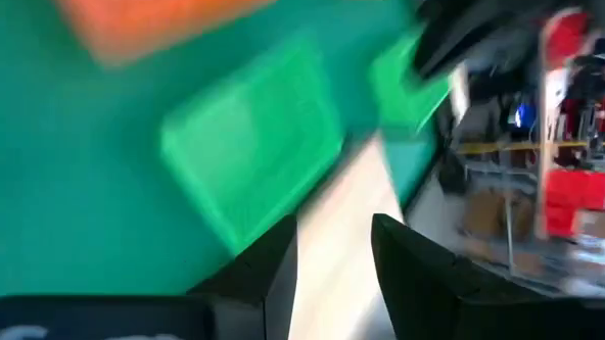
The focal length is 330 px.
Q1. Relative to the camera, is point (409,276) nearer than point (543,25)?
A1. yes

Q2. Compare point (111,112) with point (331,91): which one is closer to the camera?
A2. point (111,112)

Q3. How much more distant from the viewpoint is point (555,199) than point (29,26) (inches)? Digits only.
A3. 83.9

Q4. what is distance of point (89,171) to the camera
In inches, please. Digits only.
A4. 8.6

